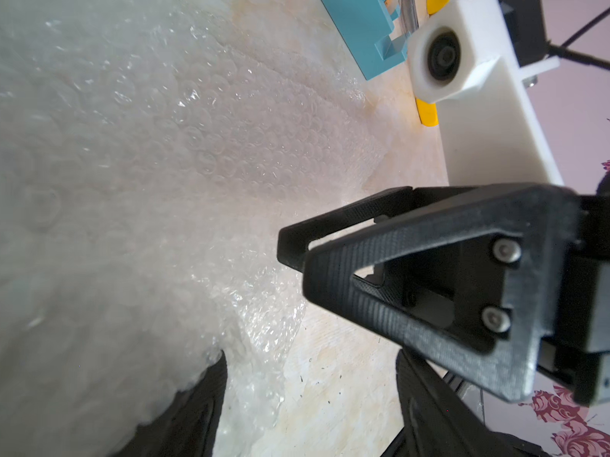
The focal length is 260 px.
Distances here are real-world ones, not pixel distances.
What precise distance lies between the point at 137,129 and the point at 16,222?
0.07 meters

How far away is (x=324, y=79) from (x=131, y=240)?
0.25m

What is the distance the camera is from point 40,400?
5.06 inches

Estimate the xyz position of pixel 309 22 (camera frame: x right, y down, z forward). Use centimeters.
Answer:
(0.5, -21.2, 27.6)

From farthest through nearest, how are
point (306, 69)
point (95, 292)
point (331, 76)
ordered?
1. point (331, 76)
2. point (306, 69)
3. point (95, 292)

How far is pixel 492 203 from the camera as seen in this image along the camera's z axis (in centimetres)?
8.1

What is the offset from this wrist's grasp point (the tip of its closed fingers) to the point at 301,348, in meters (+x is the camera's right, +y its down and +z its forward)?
(-0.004, 0.060, 0.152)

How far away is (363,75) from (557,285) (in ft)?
1.11

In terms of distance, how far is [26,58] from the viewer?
0.421 ft

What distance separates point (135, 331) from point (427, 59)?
215 mm

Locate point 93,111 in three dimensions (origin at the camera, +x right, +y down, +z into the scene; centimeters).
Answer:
(-12.1, -6.3, 14.6)

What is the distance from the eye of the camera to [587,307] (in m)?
0.08

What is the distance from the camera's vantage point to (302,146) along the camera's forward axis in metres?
0.26

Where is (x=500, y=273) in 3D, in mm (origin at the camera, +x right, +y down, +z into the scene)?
(65, 14, 85)

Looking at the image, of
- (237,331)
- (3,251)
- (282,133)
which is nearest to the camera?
(3,251)

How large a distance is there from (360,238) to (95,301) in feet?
0.50

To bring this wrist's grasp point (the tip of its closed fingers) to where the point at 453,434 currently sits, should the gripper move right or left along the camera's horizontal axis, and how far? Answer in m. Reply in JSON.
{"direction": "right", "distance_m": 0.035}

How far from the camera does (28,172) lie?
128 millimetres

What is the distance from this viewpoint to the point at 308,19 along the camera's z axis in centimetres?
27.5

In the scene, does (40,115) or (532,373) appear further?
(40,115)

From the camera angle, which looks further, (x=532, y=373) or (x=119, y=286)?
(x=119, y=286)

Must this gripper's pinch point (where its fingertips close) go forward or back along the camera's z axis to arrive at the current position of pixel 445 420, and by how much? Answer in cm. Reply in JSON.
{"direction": "back", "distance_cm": 3.2}

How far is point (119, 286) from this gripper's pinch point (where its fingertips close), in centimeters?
12.4

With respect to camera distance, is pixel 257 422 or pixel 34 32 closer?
pixel 34 32

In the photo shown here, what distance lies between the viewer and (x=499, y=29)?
0.329ft

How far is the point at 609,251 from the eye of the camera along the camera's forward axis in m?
0.08

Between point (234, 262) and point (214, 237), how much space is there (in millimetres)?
24
